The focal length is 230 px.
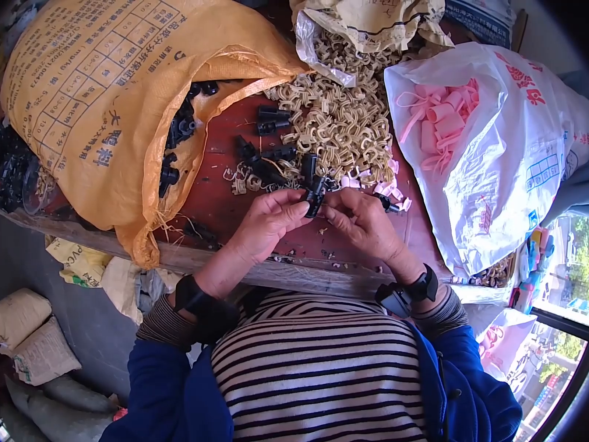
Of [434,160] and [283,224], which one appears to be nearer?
[283,224]

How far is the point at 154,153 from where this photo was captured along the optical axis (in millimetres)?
233

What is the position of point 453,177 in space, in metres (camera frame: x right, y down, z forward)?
(0.285, -0.080, 0.327)

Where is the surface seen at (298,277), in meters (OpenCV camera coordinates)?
(0.007, 0.086, 0.343)

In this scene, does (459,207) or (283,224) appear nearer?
(283,224)

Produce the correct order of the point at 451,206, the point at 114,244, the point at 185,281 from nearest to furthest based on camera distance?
the point at 185,281 → the point at 114,244 → the point at 451,206

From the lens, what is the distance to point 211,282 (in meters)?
0.262

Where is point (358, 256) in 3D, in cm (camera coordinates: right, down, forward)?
(10.8, 5.9, 37.2)

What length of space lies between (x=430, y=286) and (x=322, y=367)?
199mm

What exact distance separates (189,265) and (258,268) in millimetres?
111

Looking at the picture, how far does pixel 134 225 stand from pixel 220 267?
161 millimetres

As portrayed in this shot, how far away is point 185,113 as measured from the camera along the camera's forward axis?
31.0 centimetres

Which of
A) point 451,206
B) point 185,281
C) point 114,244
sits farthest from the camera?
point 451,206

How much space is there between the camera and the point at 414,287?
282mm

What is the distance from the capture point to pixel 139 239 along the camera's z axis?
0.899 ft

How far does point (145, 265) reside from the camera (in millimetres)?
290

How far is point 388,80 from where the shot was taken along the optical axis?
0.343 metres

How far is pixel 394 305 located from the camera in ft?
0.965

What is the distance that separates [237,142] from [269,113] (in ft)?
0.233

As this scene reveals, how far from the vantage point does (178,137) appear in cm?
30.6

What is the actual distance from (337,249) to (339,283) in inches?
2.22

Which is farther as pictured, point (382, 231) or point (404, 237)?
point (404, 237)

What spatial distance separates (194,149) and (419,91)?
0.453 m
